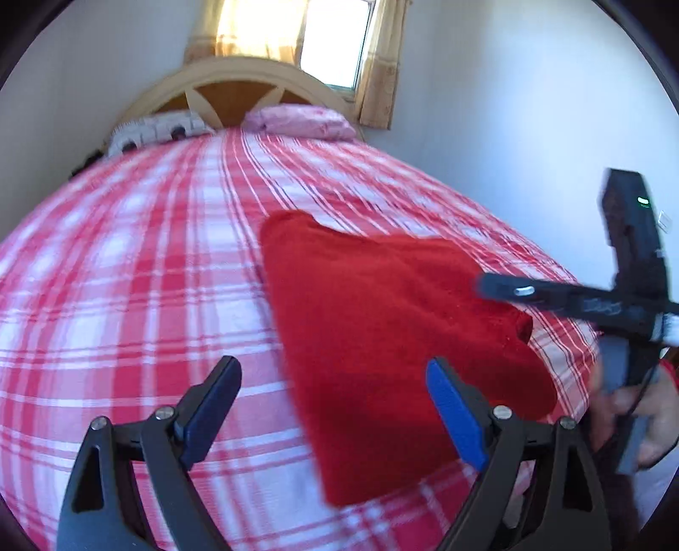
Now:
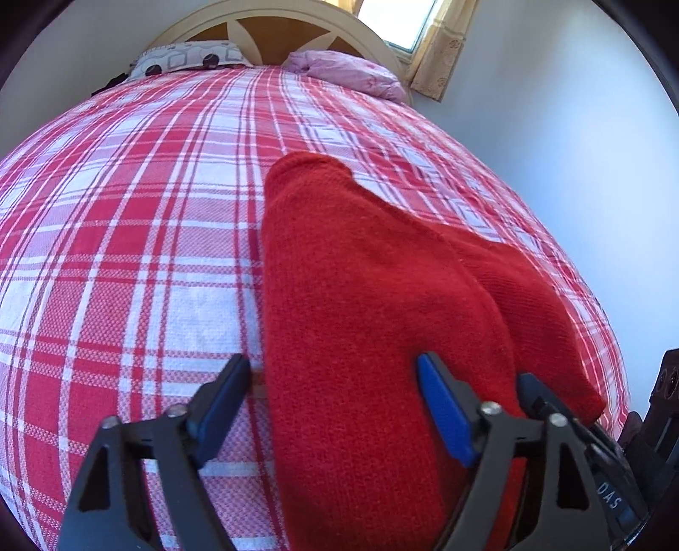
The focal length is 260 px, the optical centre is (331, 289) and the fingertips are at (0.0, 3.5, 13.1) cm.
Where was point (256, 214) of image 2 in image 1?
[256, 257]
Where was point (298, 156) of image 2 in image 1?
[275, 214]
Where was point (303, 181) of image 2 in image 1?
[280, 231]
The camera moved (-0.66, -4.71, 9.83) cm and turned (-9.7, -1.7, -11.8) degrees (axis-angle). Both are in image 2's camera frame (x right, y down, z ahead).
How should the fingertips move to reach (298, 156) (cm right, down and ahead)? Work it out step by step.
In image 1: (275, 214)
Lens distortion: too large to triangulate
Depth by eye ≈ 17.3 cm
Right of the camera ≈ -2.5 cm
Down from the camera ≈ -9.8 cm
Offset = (right, down, depth) − fingertips = (-2.5, -9.8, 17.3) − (0.0, 3.5, 13.1) = (-2.5, -13.3, 4.2) cm
Would closing now pinch that exact spot? no
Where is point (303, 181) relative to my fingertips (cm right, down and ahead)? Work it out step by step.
In image 1: (280, 231)
Lens distortion: small
With the camera's turn undone = (280, 231) rotated by (9.7, 1.7, 11.8) degrees = (303, 174)
Shift in y = 174 − 181 = -7 px, too small to triangulate
Depth by eye ≈ 15.4 cm
Right of the camera ≈ -1.8 cm
Down from the camera ≈ -6.8 cm
Offset = (right, down, depth) − fingertips = (-1.8, -6.8, 15.4) − (0.0, 3.5, 13.1) = (-1.8, -10.3, 2.3) cm
Would closing now pinch that exact spot? no
